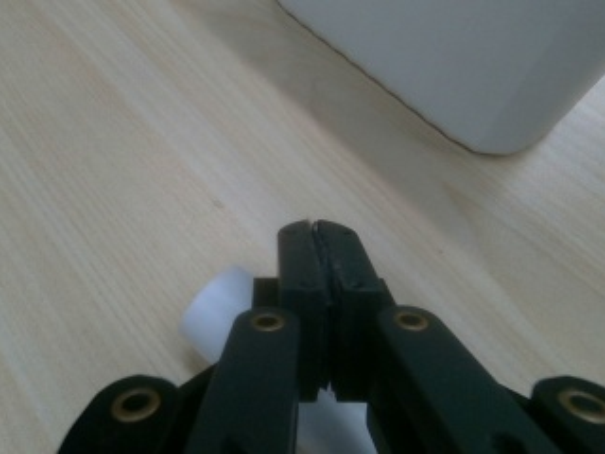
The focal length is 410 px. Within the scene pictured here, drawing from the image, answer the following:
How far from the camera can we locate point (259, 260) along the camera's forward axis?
13.8 cm

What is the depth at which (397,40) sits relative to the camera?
154mm

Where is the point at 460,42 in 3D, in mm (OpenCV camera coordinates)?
(51, -60, 136)

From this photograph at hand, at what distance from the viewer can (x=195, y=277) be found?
133mm

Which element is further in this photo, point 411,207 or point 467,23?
point 411,207

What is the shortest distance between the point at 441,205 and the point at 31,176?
0.151 meters

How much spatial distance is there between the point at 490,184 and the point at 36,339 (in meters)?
0.166

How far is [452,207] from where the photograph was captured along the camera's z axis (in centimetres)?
15.6

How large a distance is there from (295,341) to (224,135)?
113mm

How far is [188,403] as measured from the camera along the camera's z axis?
0.059 m

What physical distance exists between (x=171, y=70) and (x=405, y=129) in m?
0.102

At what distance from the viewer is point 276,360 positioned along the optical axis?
0.061 metres

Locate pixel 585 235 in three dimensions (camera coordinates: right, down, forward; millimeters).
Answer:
(103, 3, 156)

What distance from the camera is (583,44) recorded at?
117mm

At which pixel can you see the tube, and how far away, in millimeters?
(218, 305), 89 millimeters

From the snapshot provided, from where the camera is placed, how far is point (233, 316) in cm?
8.8

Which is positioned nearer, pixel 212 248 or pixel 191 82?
pixel 212 248

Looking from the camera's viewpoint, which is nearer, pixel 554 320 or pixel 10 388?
pixel 10 388
